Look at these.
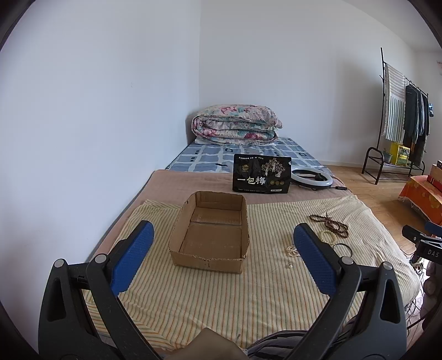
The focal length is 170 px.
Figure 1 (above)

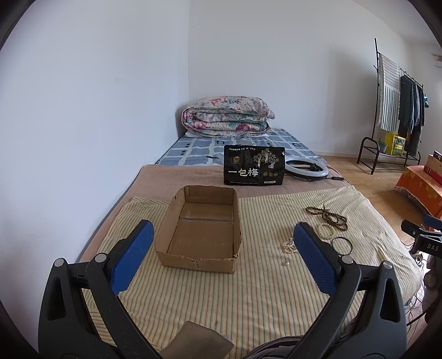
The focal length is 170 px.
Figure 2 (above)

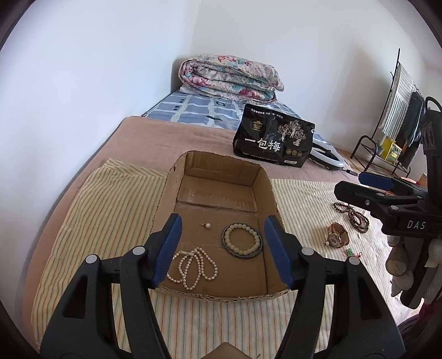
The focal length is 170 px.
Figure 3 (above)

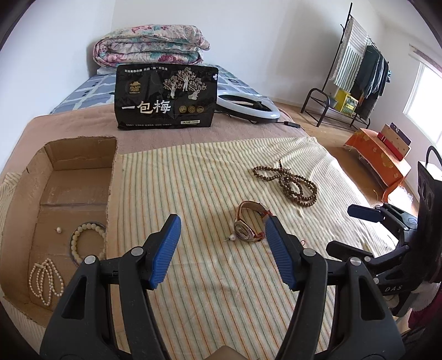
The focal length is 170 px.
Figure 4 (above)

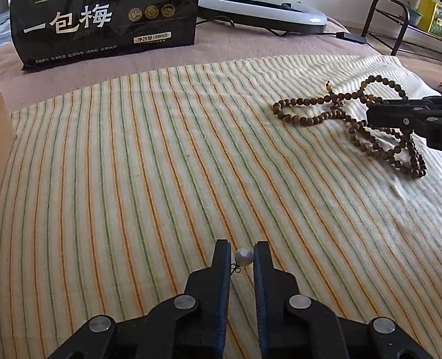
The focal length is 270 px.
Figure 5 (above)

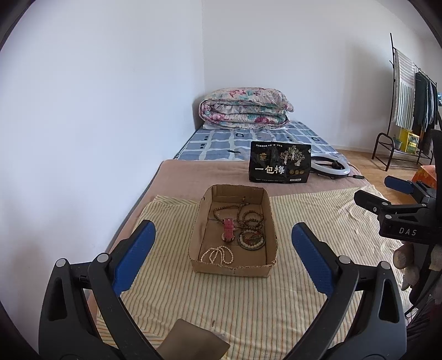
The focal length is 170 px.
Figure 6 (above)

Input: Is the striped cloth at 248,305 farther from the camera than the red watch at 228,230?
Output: No
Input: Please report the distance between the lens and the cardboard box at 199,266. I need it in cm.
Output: Approximately 29cm.
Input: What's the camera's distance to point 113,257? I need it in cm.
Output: Somewhere near 7cm.
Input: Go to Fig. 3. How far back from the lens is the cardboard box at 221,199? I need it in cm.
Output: I'd say 33cm.
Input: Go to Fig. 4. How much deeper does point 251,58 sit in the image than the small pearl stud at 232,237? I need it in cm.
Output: About 121cm.
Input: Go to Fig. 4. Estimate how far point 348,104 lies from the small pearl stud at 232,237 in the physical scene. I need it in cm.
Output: The distance is about 237cm.
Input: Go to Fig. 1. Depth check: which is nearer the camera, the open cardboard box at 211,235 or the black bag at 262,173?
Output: That's the open cardboard box.
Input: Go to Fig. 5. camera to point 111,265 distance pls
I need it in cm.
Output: 13cm, roughly.
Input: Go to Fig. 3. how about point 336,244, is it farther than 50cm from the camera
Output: No
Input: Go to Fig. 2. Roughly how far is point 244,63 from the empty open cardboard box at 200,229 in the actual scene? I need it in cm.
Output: Somewhere around 170cm.
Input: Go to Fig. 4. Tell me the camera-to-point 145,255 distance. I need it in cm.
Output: Approximately 7cm.
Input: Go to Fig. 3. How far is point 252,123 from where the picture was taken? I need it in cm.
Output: Approximately 45cm.
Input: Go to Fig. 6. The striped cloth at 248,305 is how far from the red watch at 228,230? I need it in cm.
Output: Just about 17cm.
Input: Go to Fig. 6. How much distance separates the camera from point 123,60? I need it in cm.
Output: It's 37cm away.
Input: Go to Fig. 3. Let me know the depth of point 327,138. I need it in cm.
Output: 183cm from the camera.
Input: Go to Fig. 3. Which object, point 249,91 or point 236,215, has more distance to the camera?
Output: Point 249,91 lies farther out.
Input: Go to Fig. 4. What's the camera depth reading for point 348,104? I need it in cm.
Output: I'd say 162cm.
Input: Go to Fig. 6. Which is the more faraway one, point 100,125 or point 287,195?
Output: Point 287,195 is the more distant one.
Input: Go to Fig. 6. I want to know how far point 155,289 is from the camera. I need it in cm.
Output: The depth is 28cm.
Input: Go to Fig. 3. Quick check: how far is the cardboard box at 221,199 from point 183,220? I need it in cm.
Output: Estimated: 9cm.
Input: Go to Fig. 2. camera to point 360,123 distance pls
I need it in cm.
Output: That's 167cm.
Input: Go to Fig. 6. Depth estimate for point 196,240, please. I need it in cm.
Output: 36cm or so.
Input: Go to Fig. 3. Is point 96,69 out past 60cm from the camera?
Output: No
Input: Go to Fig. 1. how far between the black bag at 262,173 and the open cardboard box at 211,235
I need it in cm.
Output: About 33cm apart.
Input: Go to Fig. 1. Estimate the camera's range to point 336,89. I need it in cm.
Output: It's roughly 152cm from the lens.
